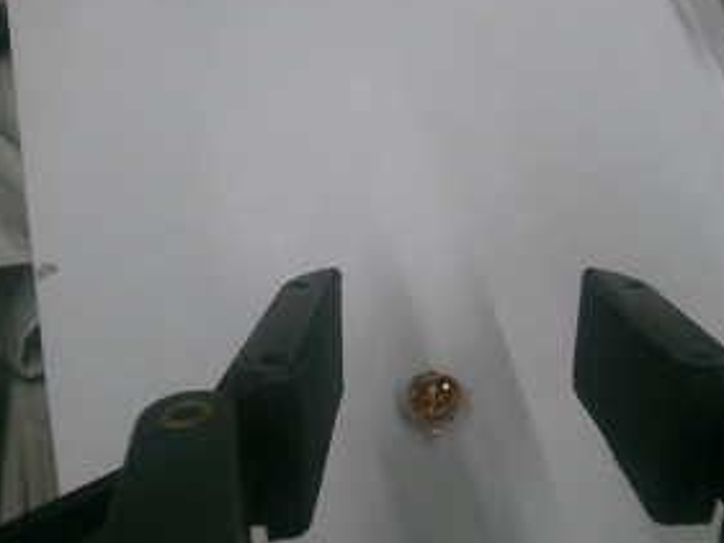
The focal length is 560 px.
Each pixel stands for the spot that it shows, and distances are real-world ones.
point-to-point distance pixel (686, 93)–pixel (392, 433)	4.7 inches
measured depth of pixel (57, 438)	5.3 inches
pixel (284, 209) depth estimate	5.7 inches
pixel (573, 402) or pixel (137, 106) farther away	pixel (137, 106)
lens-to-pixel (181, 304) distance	5.5 inches
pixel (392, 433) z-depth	5.0 inches
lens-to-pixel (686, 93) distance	5.7 inches
